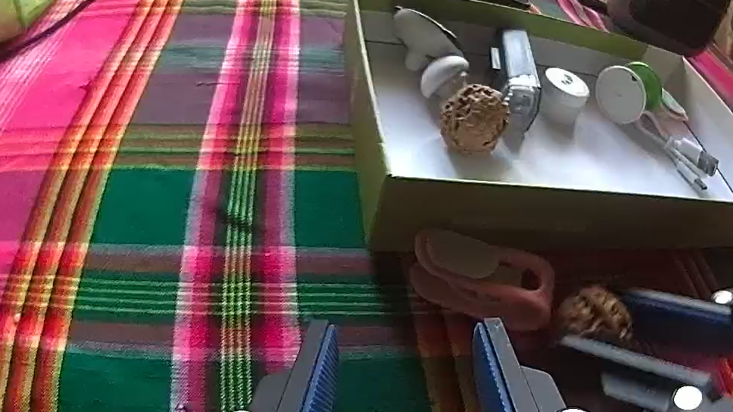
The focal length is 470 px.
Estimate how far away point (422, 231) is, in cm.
15.1
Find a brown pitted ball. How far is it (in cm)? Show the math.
Location: (472, 113)
Edges: (440, 118), (508, 118)
Span in pixels = 508 - 440 = 68 px
Physical span ≈ 2.8 cm
Depth = focal length * physical span / span in pixels = 470 * 2.8 / 68 = 19.4 cm
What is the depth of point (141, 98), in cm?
18.6
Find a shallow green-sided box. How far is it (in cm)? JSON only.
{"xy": [515, 199], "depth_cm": 14.5}
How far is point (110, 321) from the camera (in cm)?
12.2
